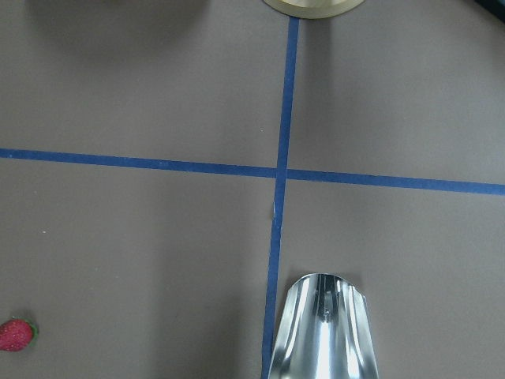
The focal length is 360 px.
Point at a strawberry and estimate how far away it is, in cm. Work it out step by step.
Pixel: (18, 332)
Edge pixels: (18, 319), (18, 350)
Apparent size = 350 - 319 = 31 px
True size ≈ 2.9 cm
Depth = focal length · true size / apparent size = 360 · 2.9 / 31 = 33.7 cm
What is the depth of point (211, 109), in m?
0.377
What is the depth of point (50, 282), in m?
0.382
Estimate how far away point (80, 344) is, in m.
0.377
